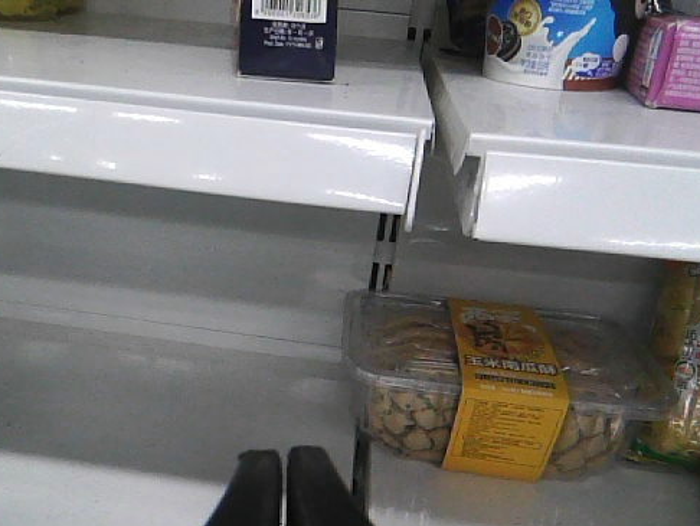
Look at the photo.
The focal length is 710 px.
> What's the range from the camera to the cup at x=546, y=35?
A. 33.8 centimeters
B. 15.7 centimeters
A.
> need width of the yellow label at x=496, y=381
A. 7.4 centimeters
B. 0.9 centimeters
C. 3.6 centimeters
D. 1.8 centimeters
A.
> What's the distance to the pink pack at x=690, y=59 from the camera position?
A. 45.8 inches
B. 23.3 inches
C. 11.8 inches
C.
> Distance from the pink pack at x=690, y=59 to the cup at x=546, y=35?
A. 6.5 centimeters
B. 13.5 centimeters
A.
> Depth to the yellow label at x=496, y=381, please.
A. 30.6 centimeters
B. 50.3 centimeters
B.
